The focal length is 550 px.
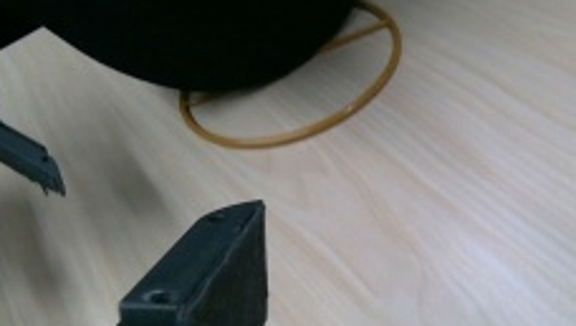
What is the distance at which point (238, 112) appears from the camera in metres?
0.378

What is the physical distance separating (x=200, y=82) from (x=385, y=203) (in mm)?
158

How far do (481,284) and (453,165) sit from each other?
7.3 cm

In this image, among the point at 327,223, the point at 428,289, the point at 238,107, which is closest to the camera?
the point at 428,289

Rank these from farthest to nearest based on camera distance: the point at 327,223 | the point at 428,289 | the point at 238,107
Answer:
the point at 238,107 > the point at 327,223 > the point at 428,289

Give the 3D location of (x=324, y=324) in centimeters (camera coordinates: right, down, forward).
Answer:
(1.7, 7.4, 24.7)

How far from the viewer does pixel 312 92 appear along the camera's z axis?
365mm

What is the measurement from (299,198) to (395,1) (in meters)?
0.183

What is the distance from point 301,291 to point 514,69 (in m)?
0.179

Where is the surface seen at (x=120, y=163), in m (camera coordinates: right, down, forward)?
(-0.108, 0.001, 0.387)

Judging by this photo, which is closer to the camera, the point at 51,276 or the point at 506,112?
the point at 506,112

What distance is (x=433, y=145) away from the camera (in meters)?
0.295

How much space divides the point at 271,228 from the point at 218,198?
0.151ft

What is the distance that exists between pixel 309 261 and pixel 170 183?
120mm

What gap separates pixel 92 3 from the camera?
12.85 inches

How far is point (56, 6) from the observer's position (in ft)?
1.101

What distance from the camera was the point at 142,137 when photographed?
39.7cm

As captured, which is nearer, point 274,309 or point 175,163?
point 274,309

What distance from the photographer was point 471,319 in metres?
0.222

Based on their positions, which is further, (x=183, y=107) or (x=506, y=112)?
(x=183, y=107)

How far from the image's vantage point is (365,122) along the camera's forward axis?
327mm

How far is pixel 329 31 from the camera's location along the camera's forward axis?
0.390 meters

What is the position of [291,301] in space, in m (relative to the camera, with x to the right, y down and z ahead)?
(0.002, 0.066, 0.262)
